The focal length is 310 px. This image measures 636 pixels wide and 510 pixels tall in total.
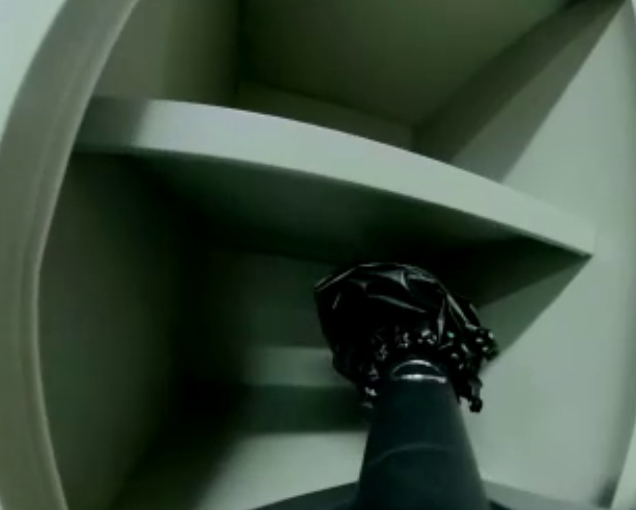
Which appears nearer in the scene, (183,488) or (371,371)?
(371,371)

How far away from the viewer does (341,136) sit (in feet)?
0.419

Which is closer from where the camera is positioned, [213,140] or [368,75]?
[213,140]

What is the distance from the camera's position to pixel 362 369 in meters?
0.128

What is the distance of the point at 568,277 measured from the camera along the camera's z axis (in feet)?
0.543

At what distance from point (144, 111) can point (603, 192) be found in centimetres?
24.3

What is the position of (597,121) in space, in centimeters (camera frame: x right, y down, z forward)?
(18.5, -10.5, 16.1)

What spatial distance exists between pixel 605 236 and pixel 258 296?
1.368 ft

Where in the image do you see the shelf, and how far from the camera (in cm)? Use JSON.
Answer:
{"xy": [333, 182], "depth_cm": 12.7}

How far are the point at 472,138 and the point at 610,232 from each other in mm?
218

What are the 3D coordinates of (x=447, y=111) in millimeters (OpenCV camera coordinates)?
(166, -203, 395)

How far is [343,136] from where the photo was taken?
128 mm

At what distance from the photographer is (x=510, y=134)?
0.259 meters

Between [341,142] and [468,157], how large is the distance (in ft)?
0.859

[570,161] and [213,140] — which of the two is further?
[570,161]

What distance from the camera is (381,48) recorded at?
1.111ft

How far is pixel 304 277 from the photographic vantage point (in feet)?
1.546

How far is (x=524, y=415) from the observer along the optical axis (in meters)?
0.175

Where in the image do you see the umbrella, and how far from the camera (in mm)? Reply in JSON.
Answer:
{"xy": [393, 313], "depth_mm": 128}
